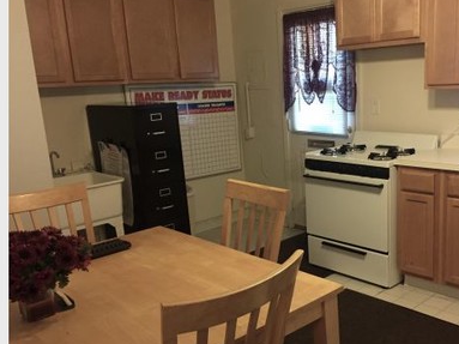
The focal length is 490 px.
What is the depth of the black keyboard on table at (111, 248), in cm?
198.0
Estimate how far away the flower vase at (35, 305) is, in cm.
141.3
